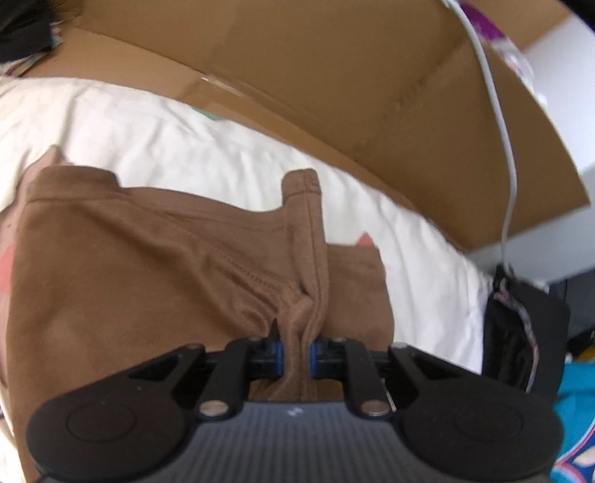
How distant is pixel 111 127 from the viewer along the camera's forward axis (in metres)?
0.18

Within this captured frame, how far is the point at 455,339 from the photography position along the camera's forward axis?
0.26 metres

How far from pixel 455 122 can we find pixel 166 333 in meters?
0.34

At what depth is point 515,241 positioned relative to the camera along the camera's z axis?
30.0 cm

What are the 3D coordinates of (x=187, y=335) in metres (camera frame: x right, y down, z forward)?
(-0.059, 0.041, 0.139)

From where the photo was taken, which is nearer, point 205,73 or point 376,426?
point 376,426

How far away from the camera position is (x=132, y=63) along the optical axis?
221 mm

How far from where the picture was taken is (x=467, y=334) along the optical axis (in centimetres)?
27.0

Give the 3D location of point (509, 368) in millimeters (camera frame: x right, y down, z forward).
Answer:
(243, 121, 218)

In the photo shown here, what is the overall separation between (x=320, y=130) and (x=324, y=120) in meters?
0.01

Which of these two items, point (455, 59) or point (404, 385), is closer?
point (404, 385)

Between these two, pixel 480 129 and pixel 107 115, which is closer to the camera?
pixel 107 115

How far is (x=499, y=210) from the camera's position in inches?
11.18

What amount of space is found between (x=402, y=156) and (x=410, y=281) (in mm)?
151

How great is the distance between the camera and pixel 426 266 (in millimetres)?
282

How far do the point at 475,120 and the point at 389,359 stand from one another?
290mm

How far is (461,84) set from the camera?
199 mm
